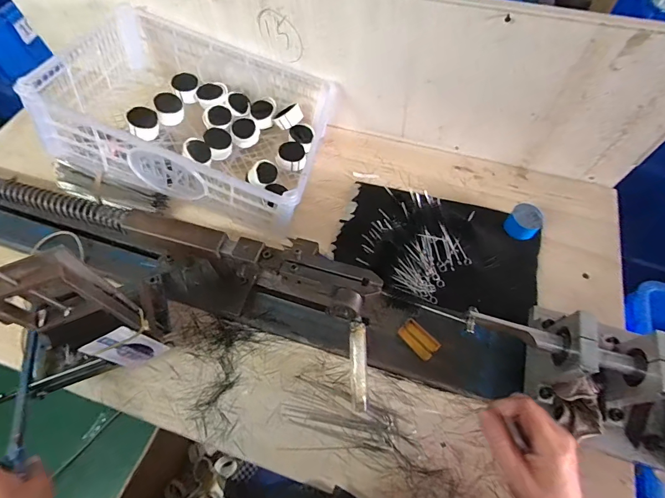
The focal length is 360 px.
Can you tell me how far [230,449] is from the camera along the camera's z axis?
0.47 m

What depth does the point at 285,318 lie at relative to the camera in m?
0.51

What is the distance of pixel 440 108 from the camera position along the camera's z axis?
629 mm

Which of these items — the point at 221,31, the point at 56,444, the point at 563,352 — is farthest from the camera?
the point at 56,444

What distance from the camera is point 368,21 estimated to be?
20.78 inches

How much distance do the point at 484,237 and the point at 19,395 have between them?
0.66 meters

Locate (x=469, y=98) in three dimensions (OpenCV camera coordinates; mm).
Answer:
(224, -246, 597)

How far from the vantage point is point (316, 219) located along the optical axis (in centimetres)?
63.8

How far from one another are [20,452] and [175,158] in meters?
0.39

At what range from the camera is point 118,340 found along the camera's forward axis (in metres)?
0.40

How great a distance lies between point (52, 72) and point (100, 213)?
23.7cm

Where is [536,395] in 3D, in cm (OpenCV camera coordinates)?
(22.5, 16.2, 40.3)

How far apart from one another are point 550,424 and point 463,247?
30.3 cm

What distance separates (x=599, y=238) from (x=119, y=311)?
701 mm

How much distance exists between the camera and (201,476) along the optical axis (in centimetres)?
96.2

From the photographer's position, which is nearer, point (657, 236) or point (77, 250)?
point (77, 250)

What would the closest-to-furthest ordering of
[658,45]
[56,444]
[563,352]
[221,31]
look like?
[563,352] → [658,45] → [221,31] → [56,444]

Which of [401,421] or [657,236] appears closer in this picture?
[401,421]

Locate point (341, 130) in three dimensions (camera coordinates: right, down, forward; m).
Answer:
(0.018, -0.238, 0.734)

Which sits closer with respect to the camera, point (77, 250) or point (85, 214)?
point (85, 214)

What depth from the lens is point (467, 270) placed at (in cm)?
57.0

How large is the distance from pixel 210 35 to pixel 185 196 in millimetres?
295

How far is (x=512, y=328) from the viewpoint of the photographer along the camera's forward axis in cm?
38.3
